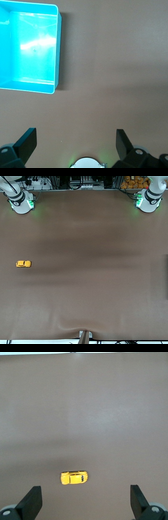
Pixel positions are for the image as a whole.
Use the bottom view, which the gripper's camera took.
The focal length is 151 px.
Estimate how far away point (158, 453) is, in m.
0.643
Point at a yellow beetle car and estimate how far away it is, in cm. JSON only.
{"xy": [73, 477], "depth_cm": 58.4}
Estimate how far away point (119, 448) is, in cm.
63.0
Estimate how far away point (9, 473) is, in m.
0.600
